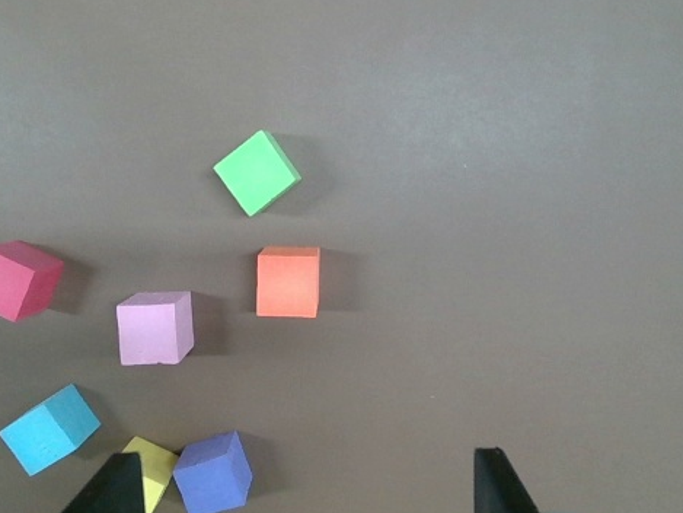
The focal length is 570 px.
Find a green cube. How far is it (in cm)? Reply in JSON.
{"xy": [258, 172], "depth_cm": 54.1}
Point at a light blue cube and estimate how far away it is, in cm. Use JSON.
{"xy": [60, 423], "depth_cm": 58.9}
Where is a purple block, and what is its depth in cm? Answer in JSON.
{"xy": [155, 321], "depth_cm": 56.7}
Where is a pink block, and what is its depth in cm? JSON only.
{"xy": [15, 277], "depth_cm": 56.1}
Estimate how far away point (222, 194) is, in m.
0.60
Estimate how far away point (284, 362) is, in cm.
63.1
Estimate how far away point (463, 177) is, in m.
0.60
